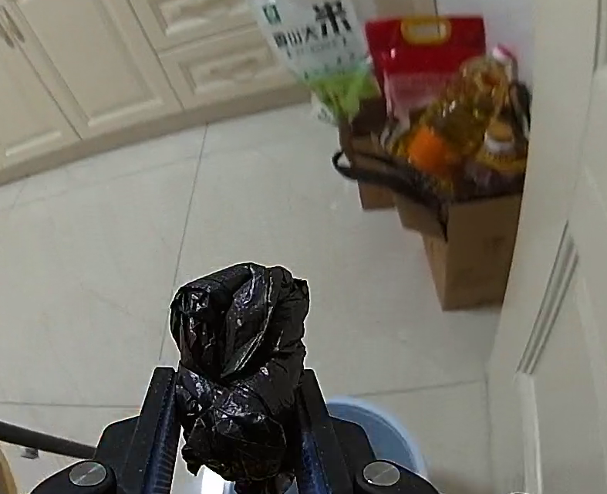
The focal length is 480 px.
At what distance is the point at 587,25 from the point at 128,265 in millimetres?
1136

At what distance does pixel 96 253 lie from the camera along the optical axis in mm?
1217

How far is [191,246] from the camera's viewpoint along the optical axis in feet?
3.78

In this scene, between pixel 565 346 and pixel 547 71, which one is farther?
pixel 565 346

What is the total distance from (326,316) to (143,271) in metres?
0.48

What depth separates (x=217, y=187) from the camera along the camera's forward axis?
126.7 cm

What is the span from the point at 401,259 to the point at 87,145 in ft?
3.67

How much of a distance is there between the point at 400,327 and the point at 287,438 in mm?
826

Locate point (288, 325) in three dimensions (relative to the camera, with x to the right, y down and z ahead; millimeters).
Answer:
(-4, 19, 114)

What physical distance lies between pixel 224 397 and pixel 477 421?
76.8 centimetres

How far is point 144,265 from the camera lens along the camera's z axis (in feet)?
3.76

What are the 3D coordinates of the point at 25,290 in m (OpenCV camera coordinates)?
(-0.793, 0.121, 1.197)

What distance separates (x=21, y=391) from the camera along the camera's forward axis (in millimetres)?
976

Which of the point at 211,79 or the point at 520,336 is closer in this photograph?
the point at 520,336

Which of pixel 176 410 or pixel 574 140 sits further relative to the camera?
pixel 574 140

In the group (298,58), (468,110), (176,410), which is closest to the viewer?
(176,410)

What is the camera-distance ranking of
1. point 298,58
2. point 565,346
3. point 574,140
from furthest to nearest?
point 298,58 > point 565,346 > point 574,140

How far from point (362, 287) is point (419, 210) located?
253mm

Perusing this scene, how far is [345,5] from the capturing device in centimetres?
106.4

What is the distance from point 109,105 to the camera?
1371mm

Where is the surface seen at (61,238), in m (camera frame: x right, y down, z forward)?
(-0.721, -0.029, 1.299)

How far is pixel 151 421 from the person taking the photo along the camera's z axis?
0.09 m

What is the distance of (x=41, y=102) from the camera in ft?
4.37
